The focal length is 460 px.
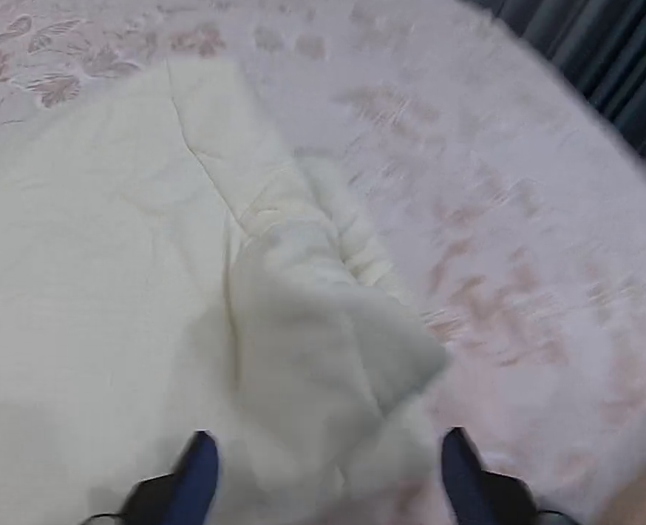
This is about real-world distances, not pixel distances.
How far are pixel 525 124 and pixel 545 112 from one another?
0.116 meters

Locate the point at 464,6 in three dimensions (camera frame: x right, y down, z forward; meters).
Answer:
(0.392, -0.738, 1.102)

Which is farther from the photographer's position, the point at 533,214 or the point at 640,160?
the point at 640,160

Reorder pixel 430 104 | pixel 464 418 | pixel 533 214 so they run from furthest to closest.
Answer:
1. pixel 430 104
2. pixel 533 214
3. pixel 464 418

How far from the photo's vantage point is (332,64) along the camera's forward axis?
59.2 cm

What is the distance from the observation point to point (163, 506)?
0.074 meters

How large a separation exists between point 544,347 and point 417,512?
0.635ft

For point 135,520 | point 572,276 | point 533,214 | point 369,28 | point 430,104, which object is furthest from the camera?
point 369,28

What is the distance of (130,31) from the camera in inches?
21.26

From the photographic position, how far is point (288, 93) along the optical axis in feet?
1.674

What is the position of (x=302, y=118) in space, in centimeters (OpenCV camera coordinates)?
(-2.2, -15.7, 48.0)

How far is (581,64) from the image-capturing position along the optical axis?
4.107 feet

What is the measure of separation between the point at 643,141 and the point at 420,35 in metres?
0.841

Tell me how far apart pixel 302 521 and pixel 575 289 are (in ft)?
1.190

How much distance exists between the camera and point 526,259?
432 millimetres

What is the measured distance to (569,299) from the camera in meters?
0.413

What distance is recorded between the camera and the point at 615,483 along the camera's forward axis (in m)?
0.315

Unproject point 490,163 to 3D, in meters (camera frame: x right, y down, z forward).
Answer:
(0.207, -0.127, 0.535)

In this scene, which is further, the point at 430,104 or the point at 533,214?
the point at 430,104

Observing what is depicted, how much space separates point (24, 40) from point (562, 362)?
76.2 cm

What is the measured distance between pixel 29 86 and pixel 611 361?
27.33 inches

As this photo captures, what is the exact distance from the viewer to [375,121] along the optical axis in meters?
0.519
